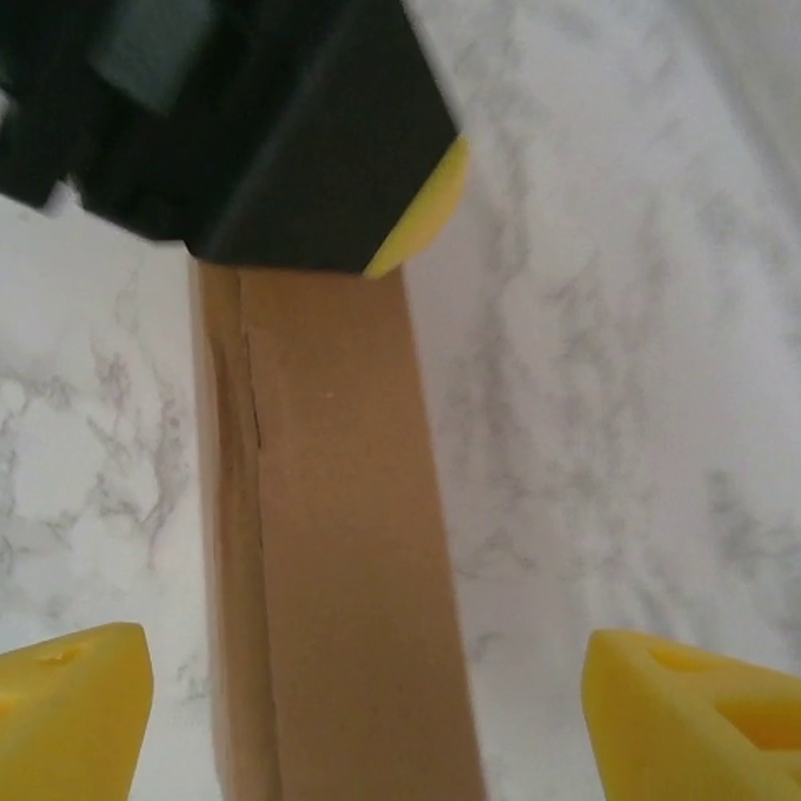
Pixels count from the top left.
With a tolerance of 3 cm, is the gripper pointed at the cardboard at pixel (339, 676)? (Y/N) N.
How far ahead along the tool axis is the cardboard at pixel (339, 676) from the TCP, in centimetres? 4.8
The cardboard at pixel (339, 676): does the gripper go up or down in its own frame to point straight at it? down
